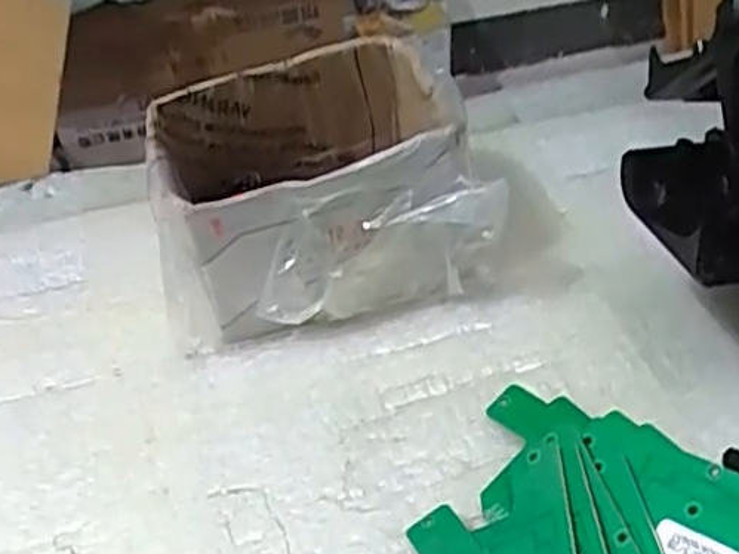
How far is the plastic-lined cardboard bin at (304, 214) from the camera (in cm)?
40.5
